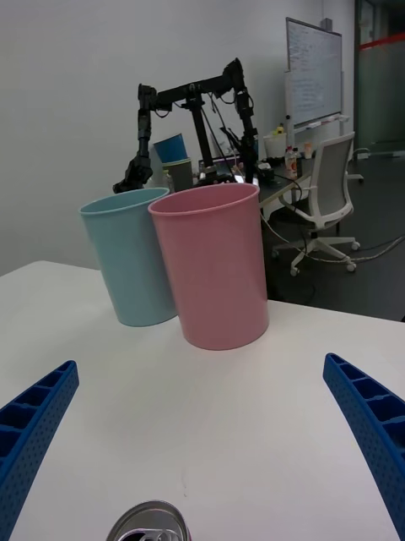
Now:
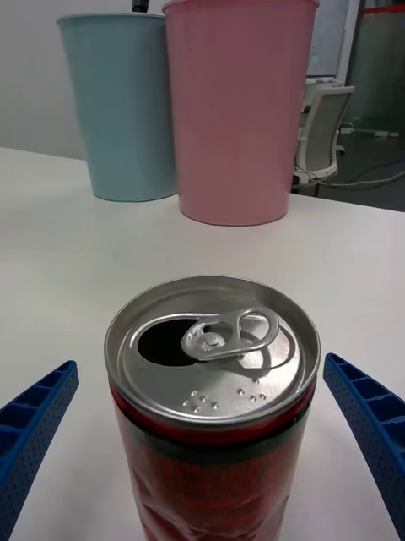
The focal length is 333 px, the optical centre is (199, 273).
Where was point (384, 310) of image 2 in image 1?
[320, 437]
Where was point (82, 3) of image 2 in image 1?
[100, 115]
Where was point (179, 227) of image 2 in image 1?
[180, 355]
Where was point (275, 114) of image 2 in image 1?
[237, 273]
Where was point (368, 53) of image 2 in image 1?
[372, 82]
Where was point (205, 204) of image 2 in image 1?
[198, 335]
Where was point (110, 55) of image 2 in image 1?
[117, 233]
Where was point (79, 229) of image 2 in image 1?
[107, 363]
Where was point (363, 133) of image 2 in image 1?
[380, 156]
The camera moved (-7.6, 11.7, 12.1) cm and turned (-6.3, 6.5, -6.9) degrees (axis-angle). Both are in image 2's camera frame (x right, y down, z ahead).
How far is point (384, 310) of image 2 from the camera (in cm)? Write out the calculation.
In image 1: (320, 437)
Lens distortion: small
Without the rotation = (320, 437) rotated by (6.3, -6.5, 6.9) degrees = (258, 400)
Shift in x = 258 - 384 = -126 px
Pixels from centre = 258 - 199 = 59 px
Depth = (focal length * move right - pixels from centre * move ahead) / shift = (333 * (-7.6) - 59 * 12.1) / (-126) = (-2530.8 - 713.9) / (-126) = -3244.7 / (-126) = 25.8 cm
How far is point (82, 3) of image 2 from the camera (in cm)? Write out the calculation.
In image 1: (100, 115)
Lens distortion: too large to triangulate
Depth: about 151.2 cm
